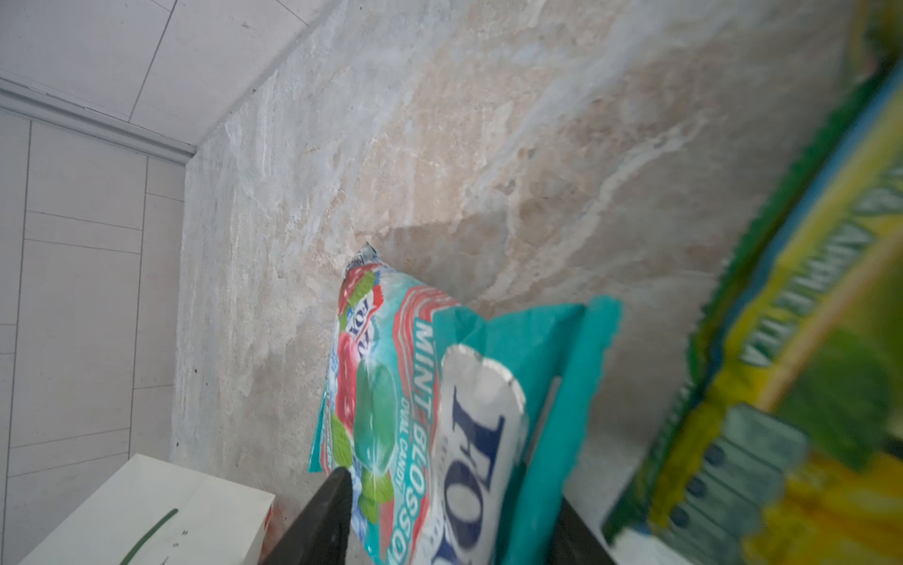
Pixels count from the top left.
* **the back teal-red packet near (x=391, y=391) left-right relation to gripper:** left
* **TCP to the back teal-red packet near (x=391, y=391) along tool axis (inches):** 1.4
